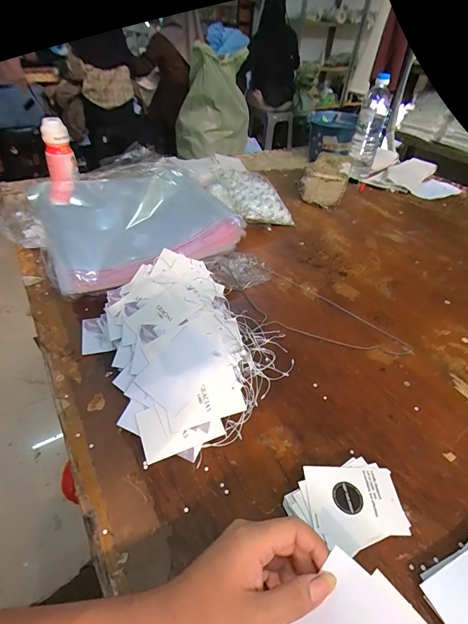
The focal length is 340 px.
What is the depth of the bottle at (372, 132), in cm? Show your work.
Opposite edges: (385, 72), (355, 180)
True size ≈ 31.9 cm
Size in the image = sqrt((385 - 355)^2 + (180 - 72)^2) = 112 px
Depth = focal length * true size / size in the image = 340 * 31.9 / 112 = 96.8 cm
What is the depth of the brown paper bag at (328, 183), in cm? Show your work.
Opposite edges: (333, 153), (317, 206)
True size ≈ 15.5 cm
Size in the image = sqrt((333 - 317)^2 + (206 - 153)^2) = 55 px
Depth = focal length * true size / size in the image = 340 * 15.5 / 55 = 95.8 cm
